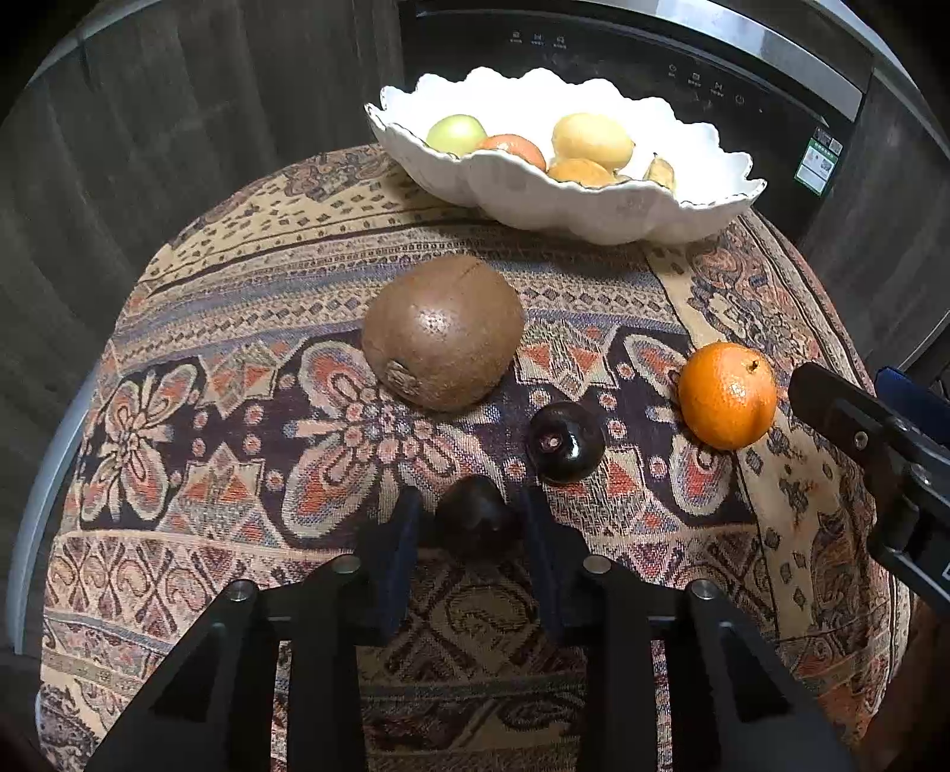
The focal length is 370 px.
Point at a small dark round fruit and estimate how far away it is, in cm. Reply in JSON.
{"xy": [565, 438], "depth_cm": 11.9}
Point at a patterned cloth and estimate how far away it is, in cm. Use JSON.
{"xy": [242, 438], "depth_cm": 13.7}
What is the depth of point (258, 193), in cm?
25.4
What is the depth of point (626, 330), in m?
0.17
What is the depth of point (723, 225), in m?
0.15
